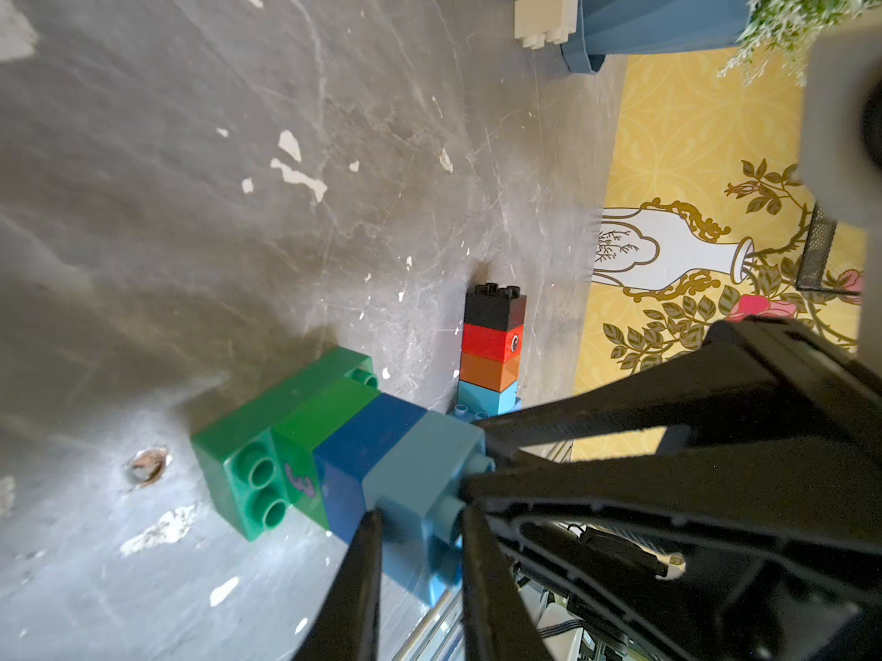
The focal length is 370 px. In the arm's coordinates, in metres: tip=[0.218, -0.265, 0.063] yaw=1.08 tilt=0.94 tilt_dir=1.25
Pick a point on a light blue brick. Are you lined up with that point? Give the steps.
Light blue brick: at (418, 458)
Where the gripper would land, going straight down: (412, 529)
Gap right in the image ≈ 0.009 m
Gap up in the image ≈ 0.013 m
Image right, in the arm's axes = (cos(yaw), sin(yaw)) = (cos(1.08), sin(1.08)) = (0.471, 0.882)
Image up, in the arm's axes = (-sin(yaw), cos(yaw)) = (-0.882, 0.471)
Move = gap right × image right + gap up × image up = 0.009 × (0.471, 0.882) + 0.013 × (-0.882, 0.471) = (-0.007, 0.014) m
New position = tip + move = (0.218, -0.265) + (-0.007, 0.014) = (0.211, -0.251) m
Distance to move = √((-0.007)² + 0.014²) = 0.016 m
Lined up (within 0.02 m)? 0.016 < 0.02, so yes
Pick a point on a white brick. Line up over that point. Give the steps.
White brick: at (547, 22)
Where the gripper would land, going straight down: (412, 529)
Gap right in the image ≈ 0.218 m
Gap up in the image ≈ 0.169 m
Image right, in the arm's axes = (cos(yaw), sin(yaw)) = (cos(1.08), sin(1.08)) = (0.471, 0.882)
Image up, in the arm's axes = (-sin(yaw), cos(yaw)) = (-0.882, 0.471)
Move = gap right × image right + gap up × image up = 0.218 × (0.471, 0.882) + 0.169 × (-0.882, 0.471) = (-0.046, 0.272) m
New position = tip + move = (0.218, -0.265) + (-0.046, 0.272) = (0.172, 0.007) m
Distance to move = √((-0.046)² + 0.272²) = 0.276 m
Lined up already (within 0.02 m)? 0.276 ≥ 0.02, so no
